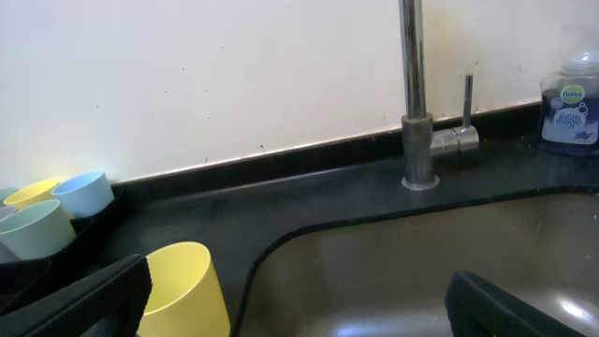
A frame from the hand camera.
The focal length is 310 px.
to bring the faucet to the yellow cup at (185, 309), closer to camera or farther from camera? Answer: Closer
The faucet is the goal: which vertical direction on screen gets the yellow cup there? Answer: Up
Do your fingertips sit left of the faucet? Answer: Yes
